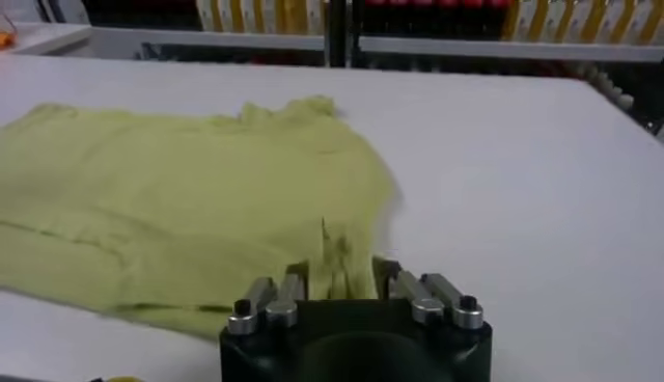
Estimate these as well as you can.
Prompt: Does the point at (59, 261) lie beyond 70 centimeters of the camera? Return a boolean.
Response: False

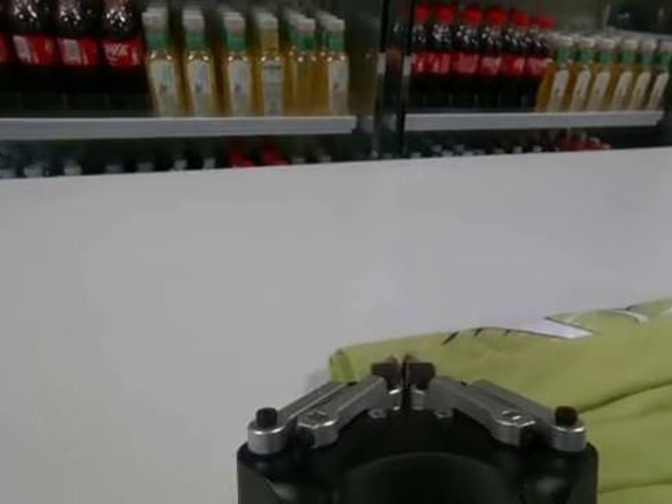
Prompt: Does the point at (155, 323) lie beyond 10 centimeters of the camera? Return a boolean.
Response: True

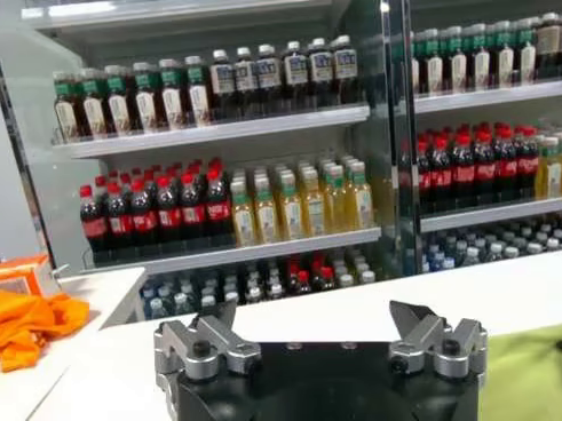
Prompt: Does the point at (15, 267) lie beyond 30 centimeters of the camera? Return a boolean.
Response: True

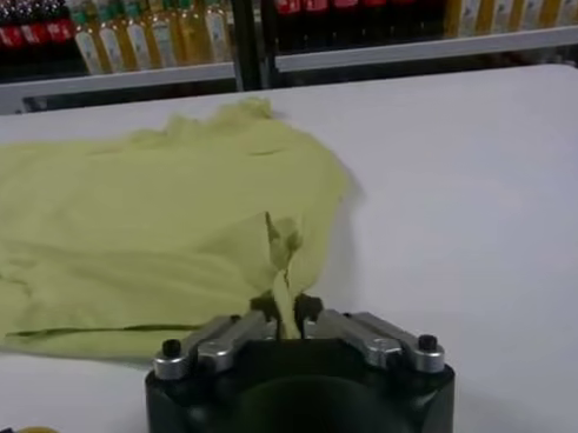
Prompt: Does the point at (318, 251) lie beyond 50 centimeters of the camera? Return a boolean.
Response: False

